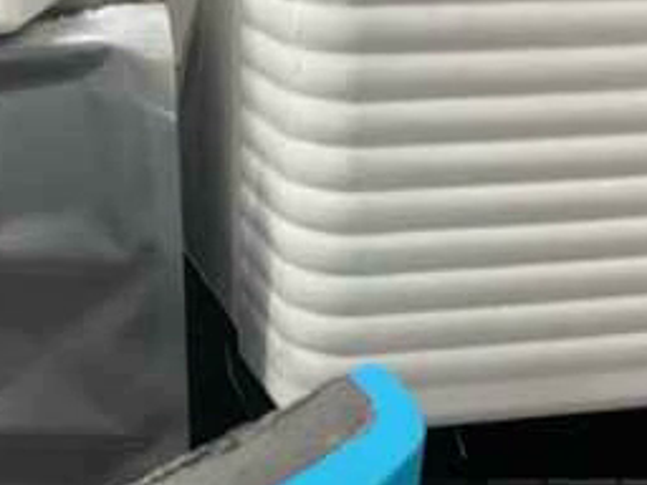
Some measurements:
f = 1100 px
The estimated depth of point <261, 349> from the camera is 214 millimeters.
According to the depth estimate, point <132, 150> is 190 millimeters from the camera.
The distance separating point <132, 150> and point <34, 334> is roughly 41 millimeters.
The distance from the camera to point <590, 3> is 186 millimeters.
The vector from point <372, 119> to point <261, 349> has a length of 54 millimeters.
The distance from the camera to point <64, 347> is 203 millimeters.
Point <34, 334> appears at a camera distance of 201 millimeters.
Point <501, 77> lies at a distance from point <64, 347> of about 93 millimeters.
